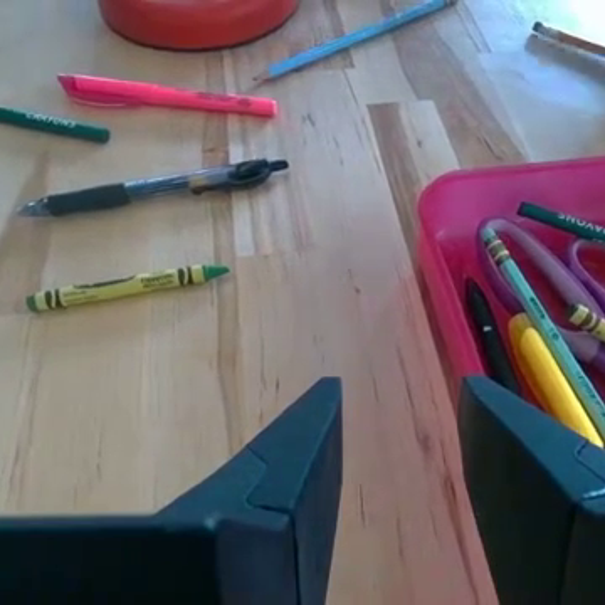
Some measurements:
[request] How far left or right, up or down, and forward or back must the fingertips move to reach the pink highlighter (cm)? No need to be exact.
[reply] 12 to the left, 6 up, 26 forward
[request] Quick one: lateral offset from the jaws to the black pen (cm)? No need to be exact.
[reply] 11 to the left
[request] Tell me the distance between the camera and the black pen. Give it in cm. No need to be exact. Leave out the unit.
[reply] 29
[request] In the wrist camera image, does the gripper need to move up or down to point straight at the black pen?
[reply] up
